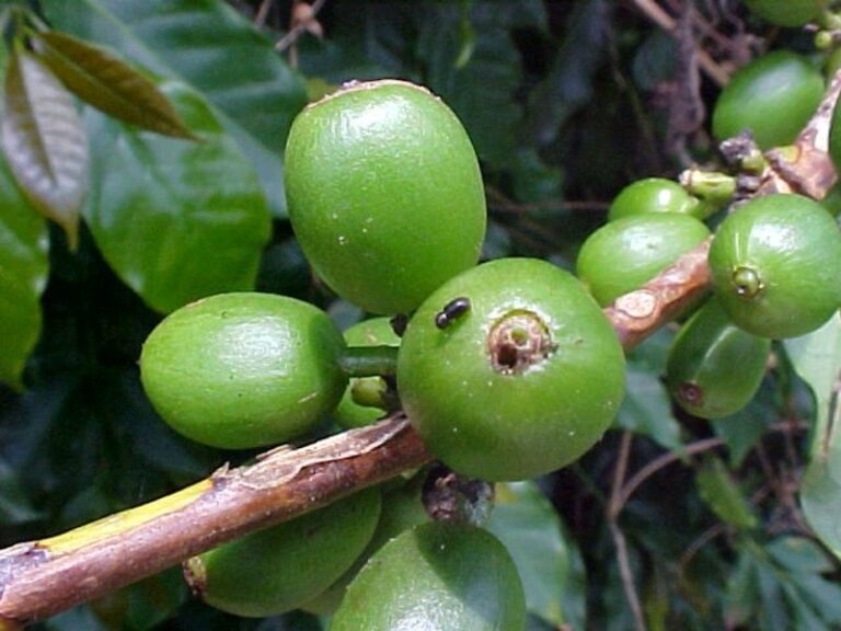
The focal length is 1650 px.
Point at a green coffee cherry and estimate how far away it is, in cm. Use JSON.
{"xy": [383, 194], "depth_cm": 10.9}
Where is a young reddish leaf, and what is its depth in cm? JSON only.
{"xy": [110, 83], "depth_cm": 15.0}
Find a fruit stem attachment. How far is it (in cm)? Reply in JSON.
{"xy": [369, 360], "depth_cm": 11.3}
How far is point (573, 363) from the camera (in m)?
0.100
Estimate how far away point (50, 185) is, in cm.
14.6
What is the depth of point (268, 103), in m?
0.174
